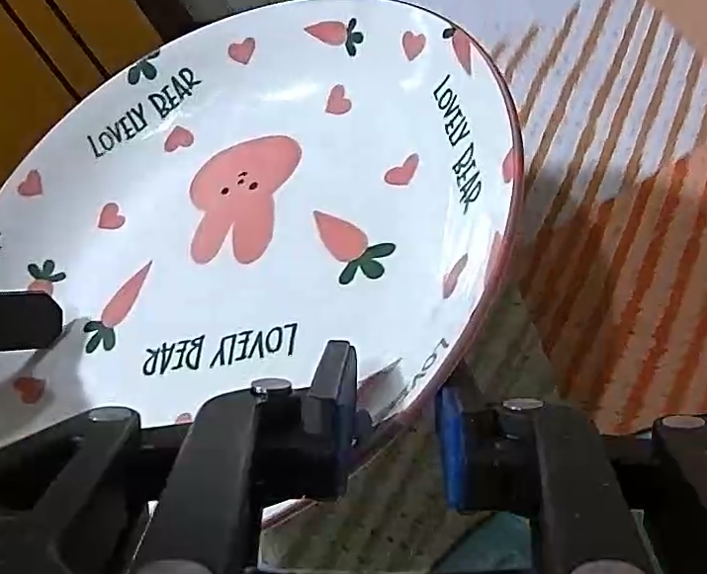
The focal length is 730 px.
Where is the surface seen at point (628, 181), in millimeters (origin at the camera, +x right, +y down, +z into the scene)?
(112, -42, 287)

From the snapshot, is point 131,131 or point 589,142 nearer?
point 131,131

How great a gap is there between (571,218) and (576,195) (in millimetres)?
12

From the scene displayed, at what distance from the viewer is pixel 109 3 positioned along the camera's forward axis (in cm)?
54.8

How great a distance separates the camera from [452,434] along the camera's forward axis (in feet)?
0.353

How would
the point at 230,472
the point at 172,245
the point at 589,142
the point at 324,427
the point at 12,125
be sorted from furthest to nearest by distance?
1. the point at 12,125
2. the point at 589,142
3. the point at 172,245
4. the point at 324,427
5. the point at 230,472

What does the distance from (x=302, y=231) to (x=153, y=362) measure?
2.14 inches

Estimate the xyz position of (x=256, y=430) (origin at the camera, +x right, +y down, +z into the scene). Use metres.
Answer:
(-0.012, 0.019, 0.094)

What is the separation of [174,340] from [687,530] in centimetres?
15.3

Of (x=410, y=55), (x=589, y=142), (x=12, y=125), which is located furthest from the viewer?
(x=12, y=125)

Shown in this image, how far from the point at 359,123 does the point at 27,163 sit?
0.399 ft

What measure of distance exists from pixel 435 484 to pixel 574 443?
172mm

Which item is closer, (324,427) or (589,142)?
(324,427)

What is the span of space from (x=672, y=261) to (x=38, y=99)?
0.493m

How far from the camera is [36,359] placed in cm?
21.1

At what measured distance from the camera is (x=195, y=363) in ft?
0.630

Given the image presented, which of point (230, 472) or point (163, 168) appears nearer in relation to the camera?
point (230, 472)

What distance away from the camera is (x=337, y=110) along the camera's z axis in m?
0.218

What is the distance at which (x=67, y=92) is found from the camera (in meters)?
0.558

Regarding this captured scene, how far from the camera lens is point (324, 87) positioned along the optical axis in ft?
0.736

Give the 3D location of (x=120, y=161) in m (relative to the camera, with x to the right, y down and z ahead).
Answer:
(-0.081, -0.042, 0.246)

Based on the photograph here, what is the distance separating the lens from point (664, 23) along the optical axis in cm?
32.4

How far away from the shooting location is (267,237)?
0.207 m
